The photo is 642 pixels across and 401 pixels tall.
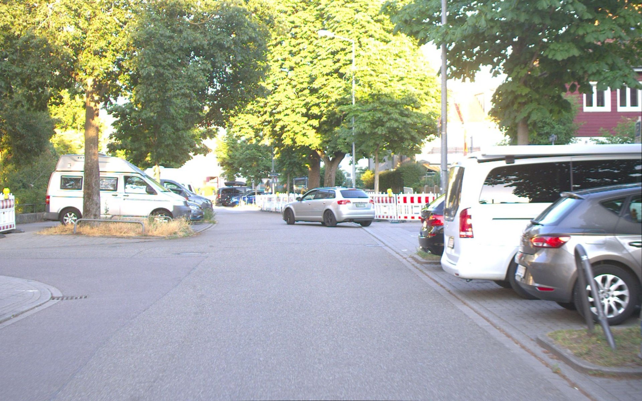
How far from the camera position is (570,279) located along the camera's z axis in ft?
38.3

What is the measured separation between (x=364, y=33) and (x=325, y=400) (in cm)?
5668

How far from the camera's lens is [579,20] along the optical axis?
69.4ft

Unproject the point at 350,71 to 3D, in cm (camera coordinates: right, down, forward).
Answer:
(178, -702, 6490)

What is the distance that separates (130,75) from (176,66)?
3.39 metres

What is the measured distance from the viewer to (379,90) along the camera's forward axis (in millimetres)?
53203

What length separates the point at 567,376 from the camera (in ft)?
29.9

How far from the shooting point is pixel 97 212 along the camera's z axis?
35039 millimetres

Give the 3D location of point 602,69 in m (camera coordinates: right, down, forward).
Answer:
(5.08, -2.26, 20.50)

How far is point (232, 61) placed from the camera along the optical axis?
32733 mm

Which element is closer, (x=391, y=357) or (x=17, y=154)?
(x=391, y=357)

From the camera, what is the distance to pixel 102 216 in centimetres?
3504

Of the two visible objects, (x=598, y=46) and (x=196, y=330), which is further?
(x=598, y=46)

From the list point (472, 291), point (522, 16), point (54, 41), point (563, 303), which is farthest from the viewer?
point (54, 41)

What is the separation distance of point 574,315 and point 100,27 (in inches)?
838

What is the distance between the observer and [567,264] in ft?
38.2

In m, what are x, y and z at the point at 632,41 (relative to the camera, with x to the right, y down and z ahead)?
(5.59, -2.74, 20.38)

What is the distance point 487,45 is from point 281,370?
13.4m

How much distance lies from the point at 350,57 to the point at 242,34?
98.1 feet

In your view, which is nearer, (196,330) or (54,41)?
(196,330)

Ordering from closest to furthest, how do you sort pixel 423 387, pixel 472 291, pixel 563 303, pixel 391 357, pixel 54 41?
pixel 423 387 < pixel 391 357 < pixel 563 303 < pixel 472 291 < pixel 54 41

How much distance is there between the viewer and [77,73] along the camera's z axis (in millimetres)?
33847

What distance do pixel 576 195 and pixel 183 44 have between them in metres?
21.4
